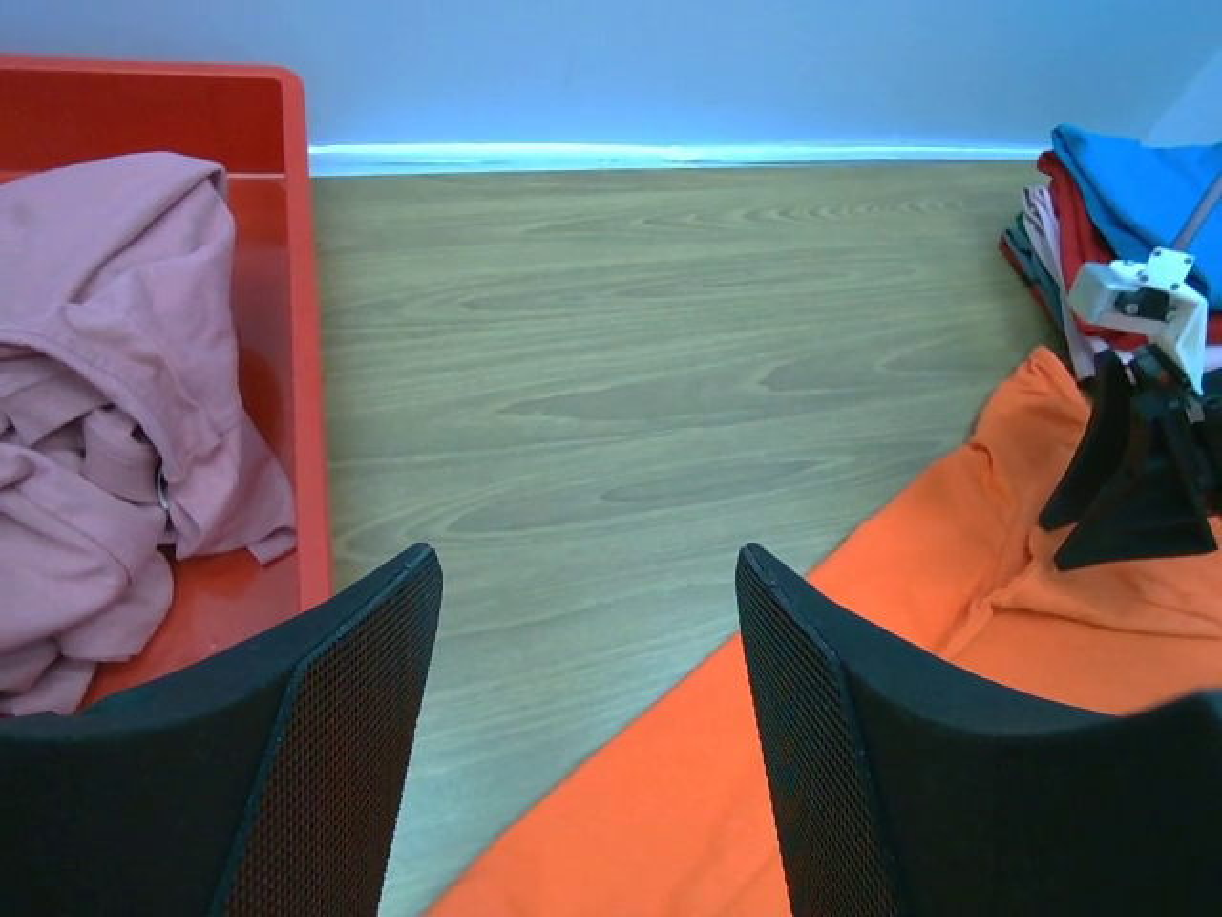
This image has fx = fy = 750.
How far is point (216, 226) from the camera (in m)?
0.399
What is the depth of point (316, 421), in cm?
36.8
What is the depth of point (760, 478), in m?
0.498
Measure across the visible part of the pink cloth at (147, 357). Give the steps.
Physical size ≈ 25.3 cm
Edges: (147, 153), (147, 640)
Size in pixels = 640 - 153 = 487 px
